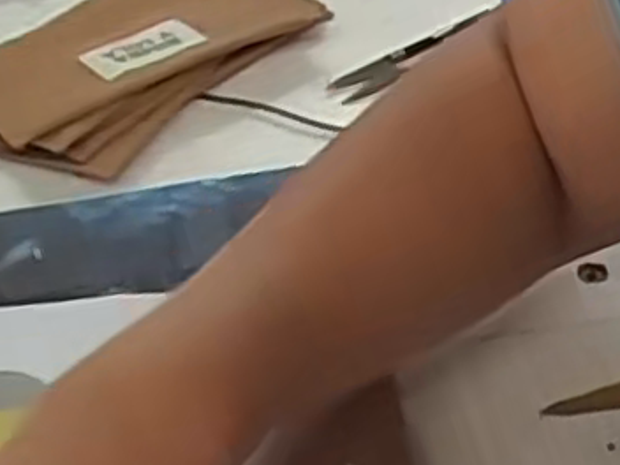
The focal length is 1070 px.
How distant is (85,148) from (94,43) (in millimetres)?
100

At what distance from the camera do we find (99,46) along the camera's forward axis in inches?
22.95

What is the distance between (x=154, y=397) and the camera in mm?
260

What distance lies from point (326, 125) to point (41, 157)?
5.50 inches

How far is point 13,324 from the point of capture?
1.369ft

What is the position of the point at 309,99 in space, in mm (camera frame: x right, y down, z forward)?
(-1, -67, 552)

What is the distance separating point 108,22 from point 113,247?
212 mm

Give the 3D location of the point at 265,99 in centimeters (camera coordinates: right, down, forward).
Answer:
(-2.3, -6.7, 55.4)

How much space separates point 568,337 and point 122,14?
332 mm

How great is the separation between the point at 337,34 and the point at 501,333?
0.24 m

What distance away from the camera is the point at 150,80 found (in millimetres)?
545

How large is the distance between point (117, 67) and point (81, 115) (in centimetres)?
4.6

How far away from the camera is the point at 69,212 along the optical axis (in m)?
0.47

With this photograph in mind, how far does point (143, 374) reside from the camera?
0.878ft

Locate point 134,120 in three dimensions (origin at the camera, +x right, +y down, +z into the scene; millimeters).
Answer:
(-86, -54, 530)

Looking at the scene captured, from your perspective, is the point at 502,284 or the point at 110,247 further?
the point at 110,247

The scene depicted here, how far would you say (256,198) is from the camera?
0.46 meters

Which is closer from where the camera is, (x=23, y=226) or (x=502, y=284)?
(x=502, y=284)

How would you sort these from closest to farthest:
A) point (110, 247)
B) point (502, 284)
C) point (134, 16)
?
point (502, 284)
point (110, 247)
point (134, 16)

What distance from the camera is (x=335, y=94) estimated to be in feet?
1.81

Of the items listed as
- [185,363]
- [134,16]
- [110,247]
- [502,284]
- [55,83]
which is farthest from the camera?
[134,16]

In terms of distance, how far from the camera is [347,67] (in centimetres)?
57.4

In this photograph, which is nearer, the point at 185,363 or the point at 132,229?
the point at 185,363
